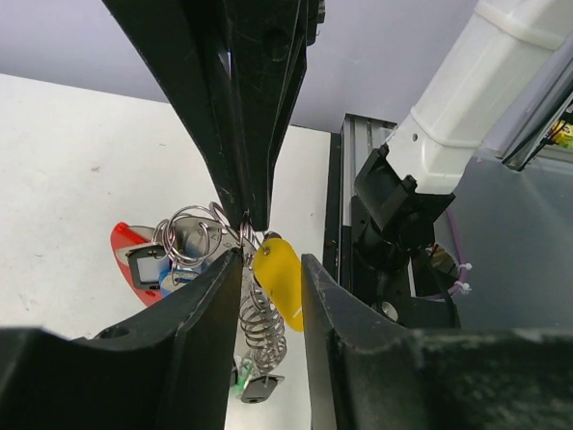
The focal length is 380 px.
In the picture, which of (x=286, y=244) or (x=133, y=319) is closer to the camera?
(x=133, y=319)

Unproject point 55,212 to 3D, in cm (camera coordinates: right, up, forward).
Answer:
(-27.9, 0.3, 45.0)

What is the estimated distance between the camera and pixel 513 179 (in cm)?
62.5

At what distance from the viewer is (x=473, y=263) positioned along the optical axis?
1.609 feet

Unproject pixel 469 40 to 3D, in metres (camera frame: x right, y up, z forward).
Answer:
(0.136, 0.130, 0.282)

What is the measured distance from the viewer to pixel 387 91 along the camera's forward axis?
0.631 meters

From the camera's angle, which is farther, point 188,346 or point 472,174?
point 472,174

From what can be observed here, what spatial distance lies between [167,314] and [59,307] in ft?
1.172

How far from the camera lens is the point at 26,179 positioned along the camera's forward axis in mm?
478

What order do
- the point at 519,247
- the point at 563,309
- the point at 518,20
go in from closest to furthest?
the point at 518,20 → the point at 563,309 → the point at 519,247

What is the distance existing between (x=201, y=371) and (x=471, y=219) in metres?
0.549

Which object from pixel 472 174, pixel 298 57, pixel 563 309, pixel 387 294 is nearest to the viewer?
pixel 298 57

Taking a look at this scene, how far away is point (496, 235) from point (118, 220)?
19.85 inches

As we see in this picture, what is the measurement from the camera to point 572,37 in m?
0.529

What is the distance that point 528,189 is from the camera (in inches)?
24.22

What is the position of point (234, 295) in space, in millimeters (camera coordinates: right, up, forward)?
(-17, -27, 126)

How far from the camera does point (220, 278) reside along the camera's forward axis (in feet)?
0.367

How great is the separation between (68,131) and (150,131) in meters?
0.118

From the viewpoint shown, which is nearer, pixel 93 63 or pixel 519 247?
pixel 519 247

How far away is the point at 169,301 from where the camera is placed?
0.094 metres

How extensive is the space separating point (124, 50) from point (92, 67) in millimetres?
79

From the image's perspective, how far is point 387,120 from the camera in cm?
67.1

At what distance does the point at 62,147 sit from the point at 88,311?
27.1 cm
